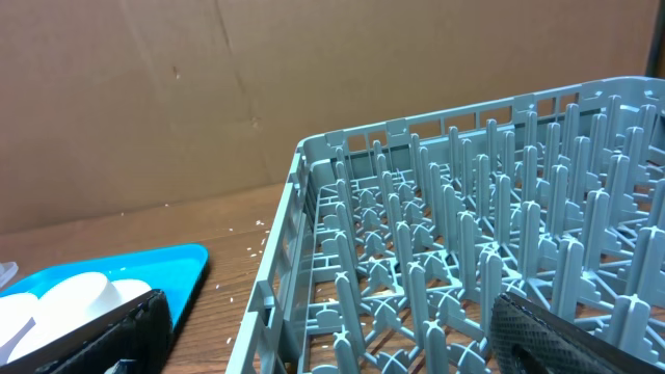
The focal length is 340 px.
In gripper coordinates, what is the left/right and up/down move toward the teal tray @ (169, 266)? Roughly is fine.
left: 22 centimeters and down: 22 centimeters
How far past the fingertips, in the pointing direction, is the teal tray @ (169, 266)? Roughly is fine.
30 centimeters
